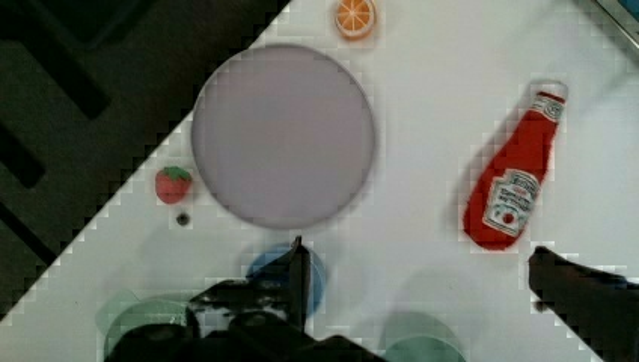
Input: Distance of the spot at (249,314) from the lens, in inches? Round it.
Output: about 4 in
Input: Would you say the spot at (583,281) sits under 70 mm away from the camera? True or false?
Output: false
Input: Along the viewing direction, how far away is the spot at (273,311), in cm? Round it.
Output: about 11 cm
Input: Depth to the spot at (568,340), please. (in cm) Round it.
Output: about 54 cm
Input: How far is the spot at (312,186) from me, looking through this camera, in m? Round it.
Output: about 0.52 m
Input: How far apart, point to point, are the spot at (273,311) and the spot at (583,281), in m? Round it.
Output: about 0.09 m
